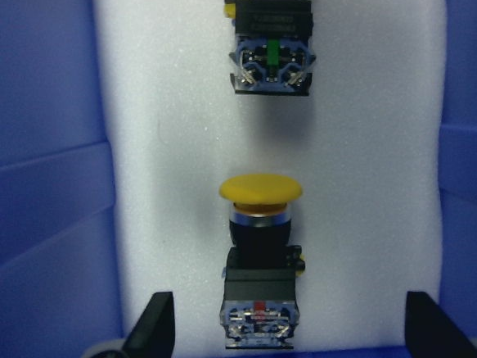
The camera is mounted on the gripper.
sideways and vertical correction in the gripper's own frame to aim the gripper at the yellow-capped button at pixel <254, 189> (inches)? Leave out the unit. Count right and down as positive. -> [-0.7, -1.7]
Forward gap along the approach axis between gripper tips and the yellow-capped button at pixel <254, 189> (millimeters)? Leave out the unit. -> 24
